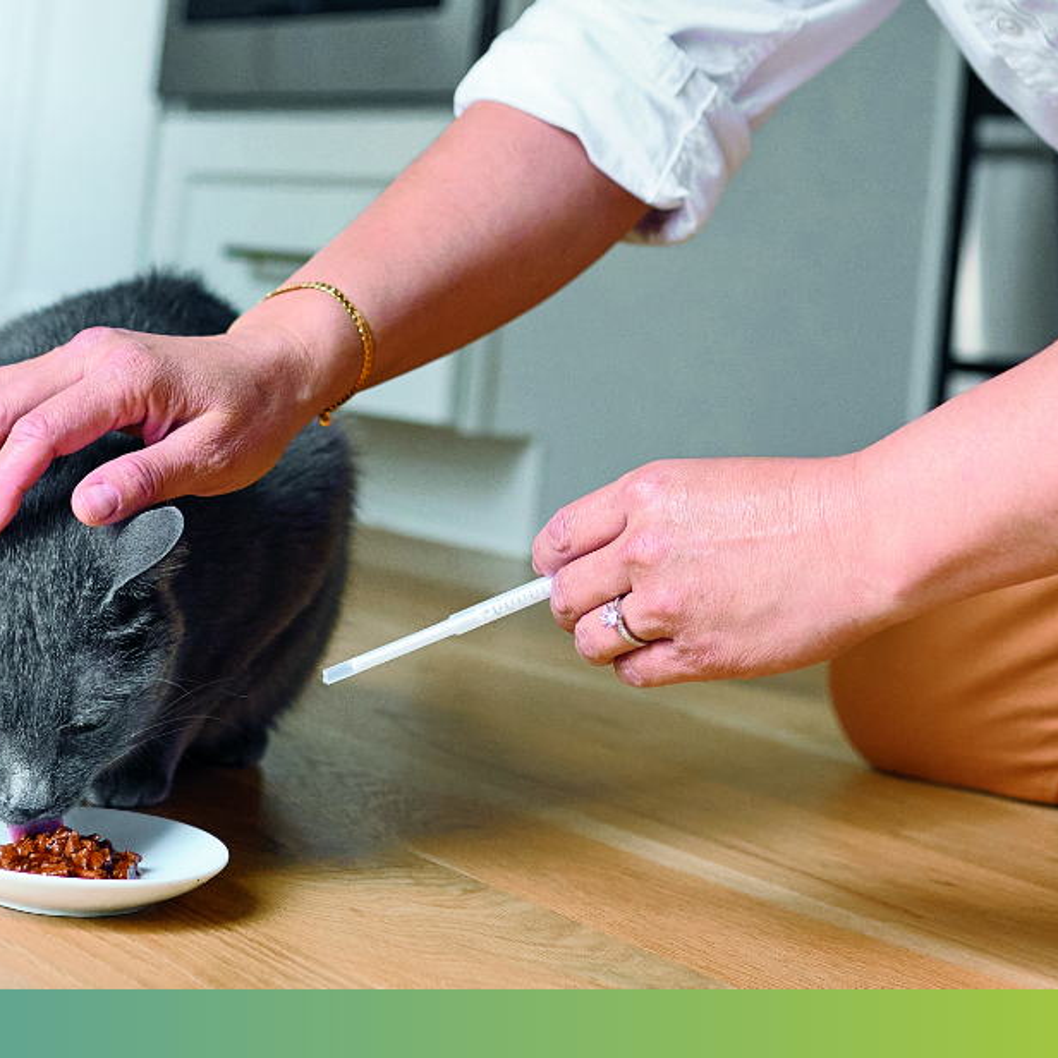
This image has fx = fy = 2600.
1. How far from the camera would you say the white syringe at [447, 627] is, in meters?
Roughly 0.920 meters.
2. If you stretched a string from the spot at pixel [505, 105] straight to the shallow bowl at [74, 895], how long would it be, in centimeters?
Straight line: 39.8 centimeters.
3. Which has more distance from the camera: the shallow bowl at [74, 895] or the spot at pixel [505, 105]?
Probably the spot at pixel [505, 105].
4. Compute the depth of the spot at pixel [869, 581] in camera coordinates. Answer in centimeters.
Close to 80.7 centimeters.
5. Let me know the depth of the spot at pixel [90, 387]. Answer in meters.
0.926 meters or so.
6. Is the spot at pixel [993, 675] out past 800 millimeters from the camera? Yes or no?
Yes
